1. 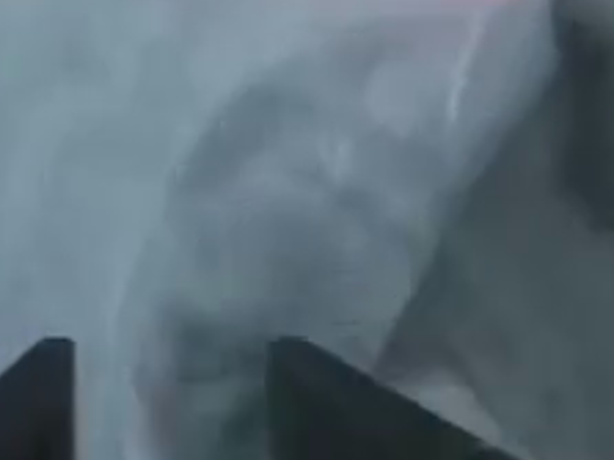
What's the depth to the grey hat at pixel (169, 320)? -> 11.0 cm
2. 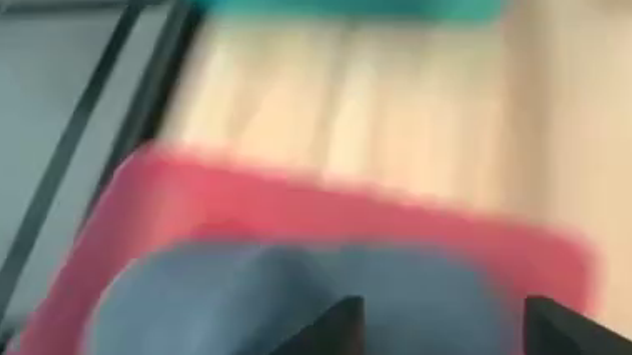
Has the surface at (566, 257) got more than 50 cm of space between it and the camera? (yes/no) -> No
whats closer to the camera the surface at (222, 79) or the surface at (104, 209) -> The surface at (104, 209)
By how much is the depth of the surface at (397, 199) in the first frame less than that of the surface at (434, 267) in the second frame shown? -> 14.7 cm
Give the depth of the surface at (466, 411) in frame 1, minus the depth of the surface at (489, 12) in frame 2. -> -25.7 cm
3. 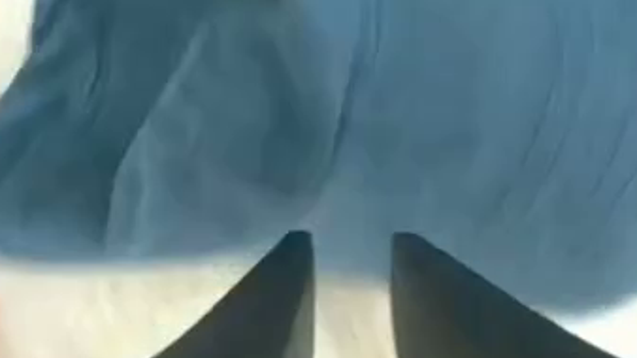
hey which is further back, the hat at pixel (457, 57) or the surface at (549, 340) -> The hat at pixel (457, 57)
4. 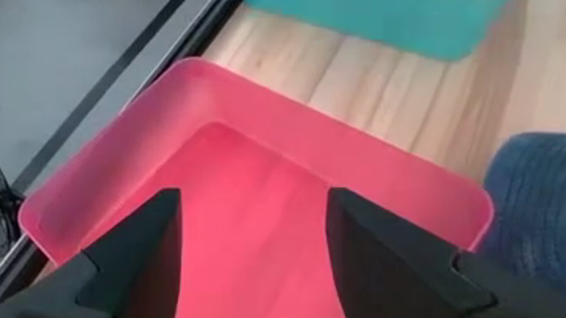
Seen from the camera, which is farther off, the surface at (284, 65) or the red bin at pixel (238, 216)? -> The surface at (284, 65)
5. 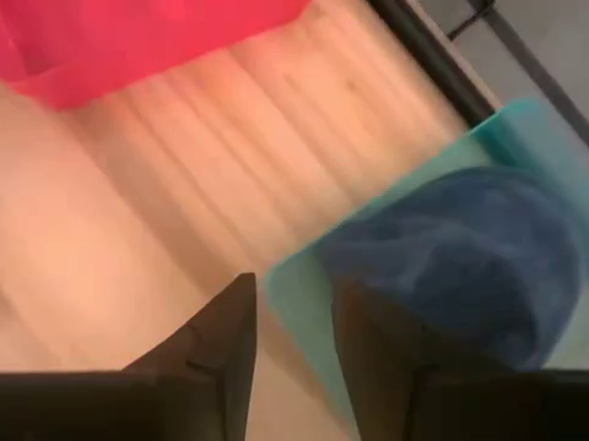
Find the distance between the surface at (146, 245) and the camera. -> 30.0 cm
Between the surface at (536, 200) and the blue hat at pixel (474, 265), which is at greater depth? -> The surface at (536, 200)
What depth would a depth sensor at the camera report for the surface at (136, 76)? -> 30.2 cm
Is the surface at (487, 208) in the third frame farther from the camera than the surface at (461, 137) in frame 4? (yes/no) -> No
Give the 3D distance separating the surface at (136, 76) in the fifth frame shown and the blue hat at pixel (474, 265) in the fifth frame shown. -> 28.0 cm
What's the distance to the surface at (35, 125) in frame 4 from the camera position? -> 174.6 cm
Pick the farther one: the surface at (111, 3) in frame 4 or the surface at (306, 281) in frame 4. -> The surface at (111, 3) in frame 4
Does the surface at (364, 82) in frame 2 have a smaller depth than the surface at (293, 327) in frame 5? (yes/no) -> No
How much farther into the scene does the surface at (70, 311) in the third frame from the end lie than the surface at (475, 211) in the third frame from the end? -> 8.3 cm
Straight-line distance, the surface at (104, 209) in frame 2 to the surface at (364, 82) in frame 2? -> 18.5 cm
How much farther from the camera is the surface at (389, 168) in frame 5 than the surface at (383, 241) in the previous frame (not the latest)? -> 27.3 cm
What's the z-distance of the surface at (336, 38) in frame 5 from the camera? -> 35.8 cm
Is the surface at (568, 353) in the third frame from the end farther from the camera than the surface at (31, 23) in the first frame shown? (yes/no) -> No
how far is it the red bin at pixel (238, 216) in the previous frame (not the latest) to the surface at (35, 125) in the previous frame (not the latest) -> 161.8 cm
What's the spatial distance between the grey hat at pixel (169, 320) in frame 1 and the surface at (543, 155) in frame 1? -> 5.3 cm
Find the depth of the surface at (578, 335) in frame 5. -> 35.8 cm
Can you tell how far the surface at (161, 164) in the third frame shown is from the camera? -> 12.7 cm
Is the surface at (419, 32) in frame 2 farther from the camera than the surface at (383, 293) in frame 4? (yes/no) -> Yes
